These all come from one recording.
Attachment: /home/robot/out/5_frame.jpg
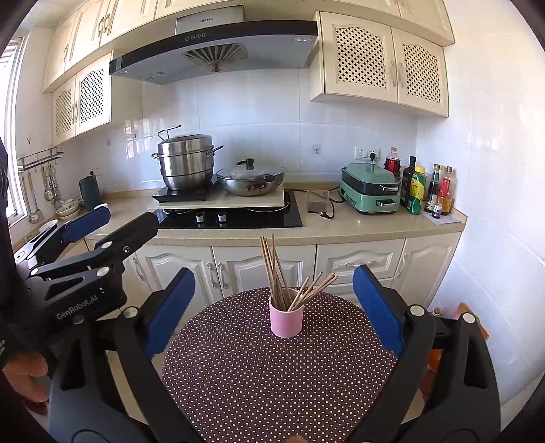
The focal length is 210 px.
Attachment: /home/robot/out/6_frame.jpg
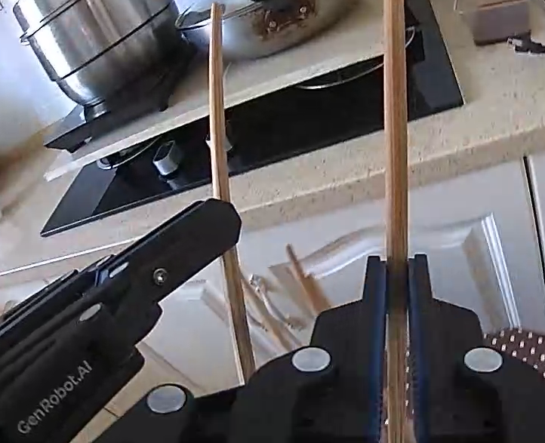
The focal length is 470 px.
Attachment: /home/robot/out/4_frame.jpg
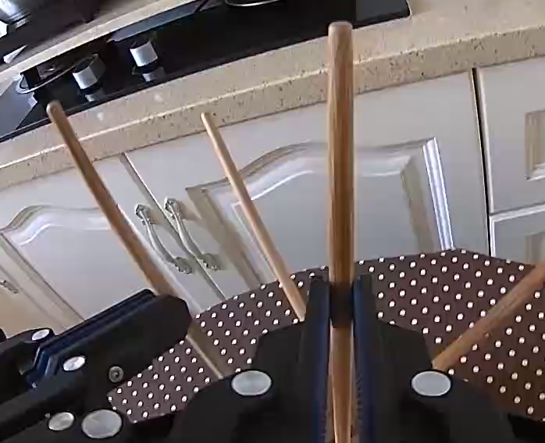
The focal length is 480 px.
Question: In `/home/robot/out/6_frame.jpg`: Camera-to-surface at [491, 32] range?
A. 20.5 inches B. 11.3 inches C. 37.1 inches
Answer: A

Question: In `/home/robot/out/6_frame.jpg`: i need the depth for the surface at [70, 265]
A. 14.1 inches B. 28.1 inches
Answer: B

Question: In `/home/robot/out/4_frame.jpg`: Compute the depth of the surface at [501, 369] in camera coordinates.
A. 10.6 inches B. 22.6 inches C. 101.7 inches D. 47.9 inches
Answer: A

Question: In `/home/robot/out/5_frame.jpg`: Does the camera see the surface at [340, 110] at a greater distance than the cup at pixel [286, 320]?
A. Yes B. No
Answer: A

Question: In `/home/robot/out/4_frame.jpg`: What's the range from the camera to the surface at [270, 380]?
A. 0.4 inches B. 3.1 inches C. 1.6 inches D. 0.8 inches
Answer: B

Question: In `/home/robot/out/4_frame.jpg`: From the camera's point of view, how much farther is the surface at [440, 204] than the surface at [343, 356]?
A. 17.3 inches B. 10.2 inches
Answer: A

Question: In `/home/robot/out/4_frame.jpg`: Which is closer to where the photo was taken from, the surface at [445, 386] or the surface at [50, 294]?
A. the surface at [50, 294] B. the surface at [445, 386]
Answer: B

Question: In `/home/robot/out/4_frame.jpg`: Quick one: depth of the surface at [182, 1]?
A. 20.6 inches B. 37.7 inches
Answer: A

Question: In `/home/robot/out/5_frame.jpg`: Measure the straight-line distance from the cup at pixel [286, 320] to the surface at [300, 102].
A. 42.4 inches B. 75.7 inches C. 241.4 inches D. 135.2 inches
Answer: A

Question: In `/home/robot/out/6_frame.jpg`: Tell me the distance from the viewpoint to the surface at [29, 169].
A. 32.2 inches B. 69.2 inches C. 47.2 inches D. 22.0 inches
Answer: C

